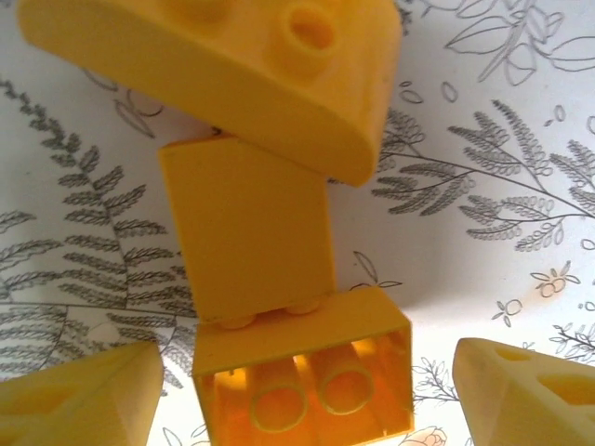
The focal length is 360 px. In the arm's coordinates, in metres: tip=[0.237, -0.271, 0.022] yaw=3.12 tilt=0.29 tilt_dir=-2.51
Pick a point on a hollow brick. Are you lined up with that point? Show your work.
Hollow brick: at (302, 372)
Going straight down, the gripper lands at: (307, 356)
Gap right in the picture ≈ -0.003 m
Gap up in the picture ≈ 0.001 m
Picture right, in the arm's axes = (cos(yaw), sin(yaw)) = (cos(3.12), sin(3.12)) = (-1.000, 0.022)
Picture up, in the arm's axes = (-sin(yaw), cos(yaw)) = (-0.022, -1.000)
Move = gap right * picture right + gap up * picture up = -0.003 * (-1.000, 0.022) + 0.001 * (-0.022, -1.000) = (0.003, -0.001) m
Target = tip + move = (0.237, -0.271) + (0.003, -0.001) = (0.240, -0.272) m
Length of the move = sqrt(0.003^2 + (-0.001)^2) = 0.003 m
Lined up (within 0.02 m)? 0.003 < 0.02, so yes
